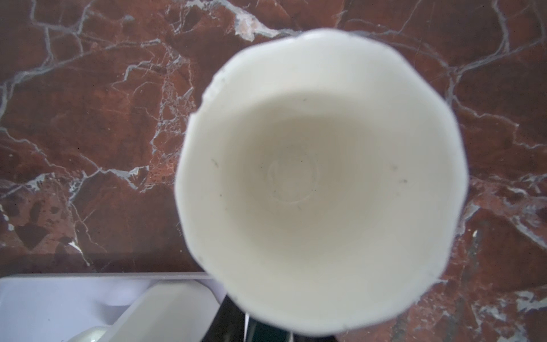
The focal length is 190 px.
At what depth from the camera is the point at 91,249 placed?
178mm

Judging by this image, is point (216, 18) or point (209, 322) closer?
point (209, 322)

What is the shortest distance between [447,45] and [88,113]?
0.321m

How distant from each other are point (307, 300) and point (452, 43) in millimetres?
225

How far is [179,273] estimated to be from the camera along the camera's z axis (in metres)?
0.165

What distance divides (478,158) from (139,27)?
0.315 m

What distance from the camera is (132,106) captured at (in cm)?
17.5

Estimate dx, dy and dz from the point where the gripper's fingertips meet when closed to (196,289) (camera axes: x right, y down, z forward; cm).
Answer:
(-5.7, 4.2, 6.8)

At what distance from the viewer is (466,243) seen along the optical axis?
16.5cm

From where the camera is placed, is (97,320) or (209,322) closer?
(209,322)

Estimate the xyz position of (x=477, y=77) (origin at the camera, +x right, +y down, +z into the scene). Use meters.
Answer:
(0.178, -0.075, 0.163)

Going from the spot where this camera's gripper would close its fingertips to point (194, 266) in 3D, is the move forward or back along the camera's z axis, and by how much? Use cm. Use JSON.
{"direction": "forward", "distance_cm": 7.9}

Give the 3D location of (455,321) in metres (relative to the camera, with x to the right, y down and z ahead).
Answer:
(0.164, 0.121, 0.166)

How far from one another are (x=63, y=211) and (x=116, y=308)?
9.7cm

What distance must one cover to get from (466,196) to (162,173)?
26.6cm

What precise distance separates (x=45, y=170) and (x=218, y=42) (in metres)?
0.194

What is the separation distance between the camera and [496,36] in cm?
16.2

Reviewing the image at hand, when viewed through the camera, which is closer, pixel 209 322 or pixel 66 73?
pixel 209 322

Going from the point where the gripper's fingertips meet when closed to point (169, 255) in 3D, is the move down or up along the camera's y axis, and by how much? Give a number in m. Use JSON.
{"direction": "down", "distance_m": 0.020}

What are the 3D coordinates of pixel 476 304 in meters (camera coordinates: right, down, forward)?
(0.181, 0.106, 0.165)

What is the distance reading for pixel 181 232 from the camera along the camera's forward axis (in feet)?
0.570

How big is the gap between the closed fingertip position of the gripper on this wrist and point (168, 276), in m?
0.110

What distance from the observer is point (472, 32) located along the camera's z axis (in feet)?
0.533

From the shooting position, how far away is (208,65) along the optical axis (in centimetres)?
17.1

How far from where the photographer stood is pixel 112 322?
17.4 centimetres
